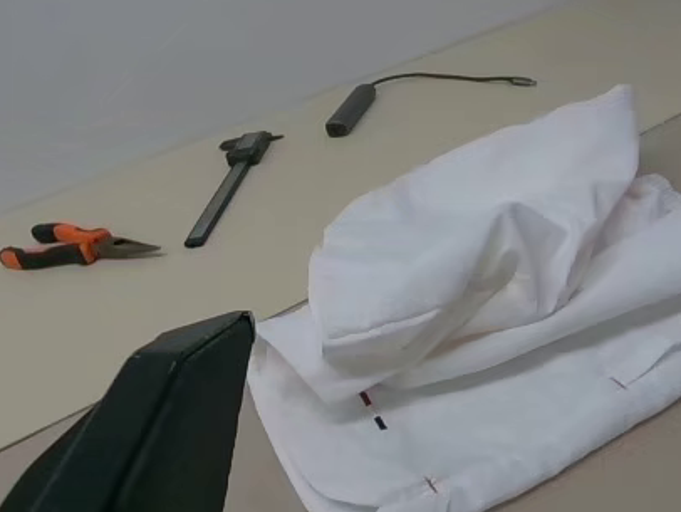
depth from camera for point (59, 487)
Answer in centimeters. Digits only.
6.4
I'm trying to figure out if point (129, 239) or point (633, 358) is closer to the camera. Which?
point (633, 358)
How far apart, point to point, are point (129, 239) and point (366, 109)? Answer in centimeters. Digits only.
30.3
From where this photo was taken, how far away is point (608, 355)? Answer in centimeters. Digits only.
32.1
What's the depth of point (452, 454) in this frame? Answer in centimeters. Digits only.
29.3
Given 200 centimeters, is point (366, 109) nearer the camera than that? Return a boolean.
True
